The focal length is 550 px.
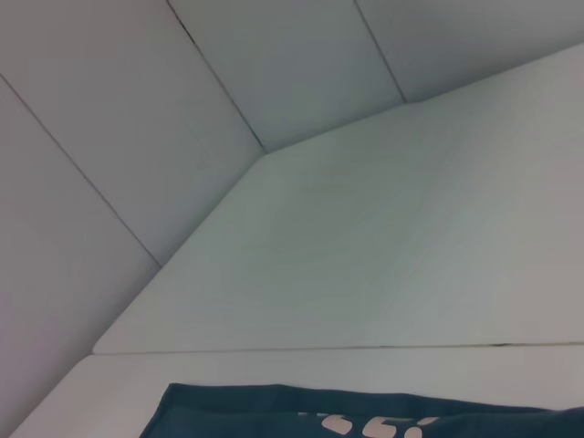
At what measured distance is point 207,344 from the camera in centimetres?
71.4

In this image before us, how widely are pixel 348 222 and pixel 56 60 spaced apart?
60.7cm

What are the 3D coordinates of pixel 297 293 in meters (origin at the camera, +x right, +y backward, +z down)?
(0.000, -0.692, 0.091)

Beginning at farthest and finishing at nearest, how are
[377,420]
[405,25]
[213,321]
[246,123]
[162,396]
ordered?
[246,123] → [405,25] → [213,321] → [162,396] → [377,420]

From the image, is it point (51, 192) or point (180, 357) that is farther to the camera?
point (51, 192)

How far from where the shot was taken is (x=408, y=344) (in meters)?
0.51

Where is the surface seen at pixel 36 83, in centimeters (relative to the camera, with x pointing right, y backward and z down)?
(-44.4, -95.3, -23.5)

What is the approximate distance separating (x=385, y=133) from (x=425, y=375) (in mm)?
574

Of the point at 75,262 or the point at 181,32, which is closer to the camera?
the point at 75,262

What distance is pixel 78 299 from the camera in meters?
0.96

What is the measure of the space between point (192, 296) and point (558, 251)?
0.55 m

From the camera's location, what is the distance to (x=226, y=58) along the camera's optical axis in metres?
1.16

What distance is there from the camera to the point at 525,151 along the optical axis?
0.66 m

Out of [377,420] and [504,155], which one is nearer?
[377,420]

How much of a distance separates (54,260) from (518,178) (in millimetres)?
741

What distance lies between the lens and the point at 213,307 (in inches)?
31.28

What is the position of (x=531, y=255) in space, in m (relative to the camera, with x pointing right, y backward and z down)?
(0.215, -0.511, 0.032)

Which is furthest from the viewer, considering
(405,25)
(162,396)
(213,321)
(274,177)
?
(274,177)

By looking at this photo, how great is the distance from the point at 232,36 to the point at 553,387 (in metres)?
0.93

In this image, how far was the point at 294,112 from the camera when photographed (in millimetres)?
1169

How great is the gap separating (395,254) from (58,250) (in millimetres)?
606

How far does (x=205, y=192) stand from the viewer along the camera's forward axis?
3.854ft

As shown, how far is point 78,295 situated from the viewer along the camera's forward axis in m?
0.96
